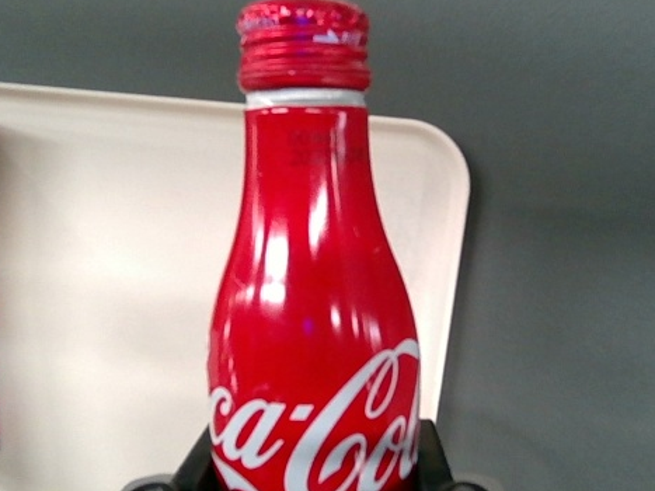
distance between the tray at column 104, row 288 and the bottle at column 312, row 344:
10 in
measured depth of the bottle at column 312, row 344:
4 in
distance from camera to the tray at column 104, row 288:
13 in
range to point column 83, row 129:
13 in
